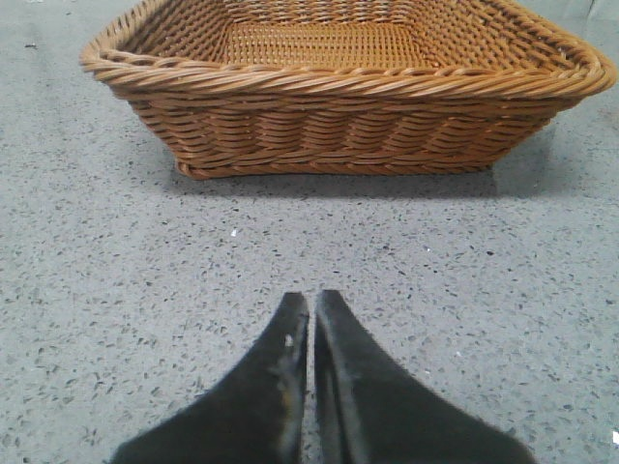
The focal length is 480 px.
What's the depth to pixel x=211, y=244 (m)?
0.210m
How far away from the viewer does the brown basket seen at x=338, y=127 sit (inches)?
8.8in
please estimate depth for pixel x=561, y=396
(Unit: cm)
15.3cm
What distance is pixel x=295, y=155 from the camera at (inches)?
9.5in
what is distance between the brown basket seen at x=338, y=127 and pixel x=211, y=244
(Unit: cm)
8.0cm
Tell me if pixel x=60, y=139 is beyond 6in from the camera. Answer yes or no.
yes
